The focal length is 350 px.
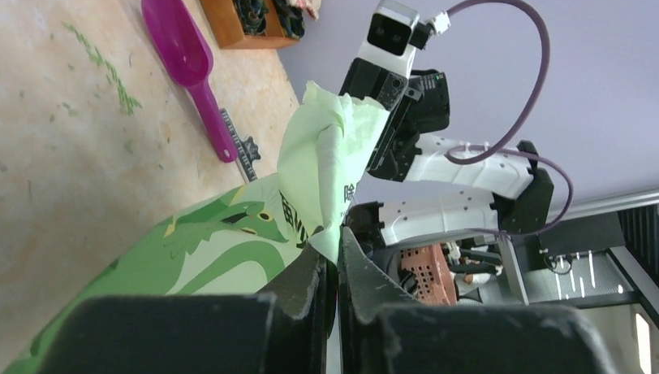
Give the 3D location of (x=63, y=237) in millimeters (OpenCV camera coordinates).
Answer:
(-219, 42, 288)

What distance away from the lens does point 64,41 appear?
0.331m

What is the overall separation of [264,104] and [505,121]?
55.7 centimetres

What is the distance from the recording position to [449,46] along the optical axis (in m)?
0.771

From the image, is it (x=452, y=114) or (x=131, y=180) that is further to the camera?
(x=452, y=114)

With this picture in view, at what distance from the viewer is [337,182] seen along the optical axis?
0.426ft

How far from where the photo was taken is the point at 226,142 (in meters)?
0.487

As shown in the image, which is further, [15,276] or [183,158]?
[183,158]

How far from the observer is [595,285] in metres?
4.786

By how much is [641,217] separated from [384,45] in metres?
5.705

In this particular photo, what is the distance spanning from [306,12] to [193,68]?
1.468ft

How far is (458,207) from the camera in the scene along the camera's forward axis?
1.906 feet

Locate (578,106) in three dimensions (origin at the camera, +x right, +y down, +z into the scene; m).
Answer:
(0.554, -0.178, 0.768)

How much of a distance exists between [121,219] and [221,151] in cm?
17.8

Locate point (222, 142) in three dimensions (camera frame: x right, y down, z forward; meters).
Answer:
(-0.146, -0.061, 0.483)

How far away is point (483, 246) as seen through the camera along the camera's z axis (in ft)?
5.121

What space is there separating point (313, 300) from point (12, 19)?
37.9 centimetres

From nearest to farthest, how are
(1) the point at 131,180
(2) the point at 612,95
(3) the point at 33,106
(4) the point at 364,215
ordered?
(3) the point at 33,106, (1) the point at 131,180, (4) the point at 364,215, (2) the point at 612,95

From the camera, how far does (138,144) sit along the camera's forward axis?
1.246ft

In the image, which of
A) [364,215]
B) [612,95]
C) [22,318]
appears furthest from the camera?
[612,95]

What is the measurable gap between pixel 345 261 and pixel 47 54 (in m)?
0.360

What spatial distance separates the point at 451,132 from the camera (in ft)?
2.786
